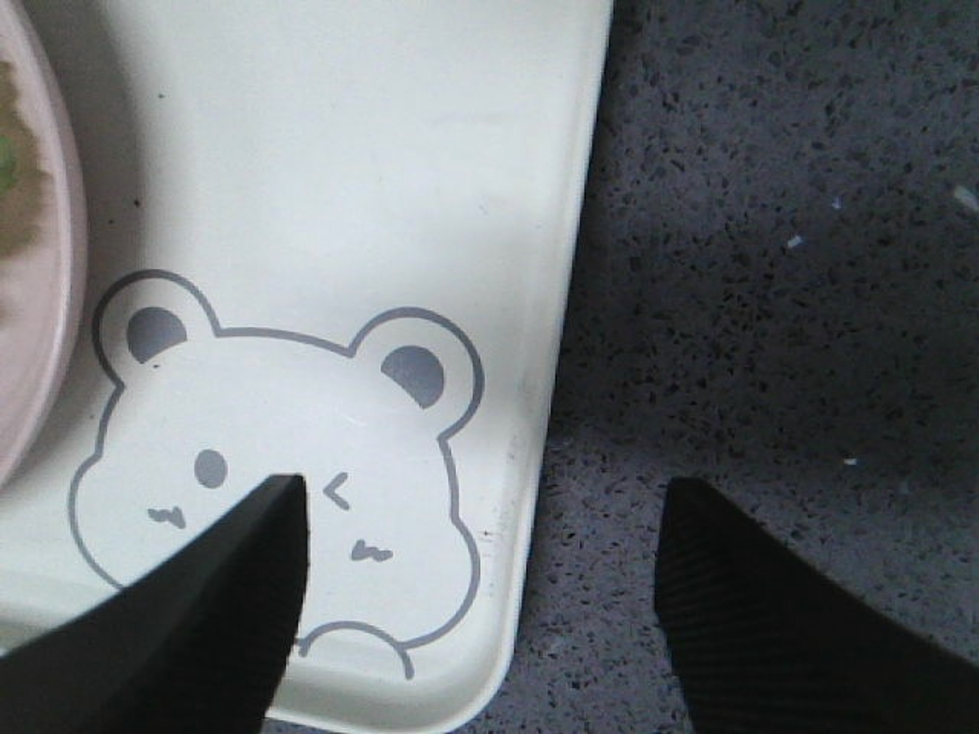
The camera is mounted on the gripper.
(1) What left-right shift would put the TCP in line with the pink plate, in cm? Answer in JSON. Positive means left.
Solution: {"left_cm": 11.6}
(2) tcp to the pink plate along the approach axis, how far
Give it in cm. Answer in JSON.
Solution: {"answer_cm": 9.7}
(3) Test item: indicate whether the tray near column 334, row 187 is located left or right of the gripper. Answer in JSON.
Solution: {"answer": "left"}
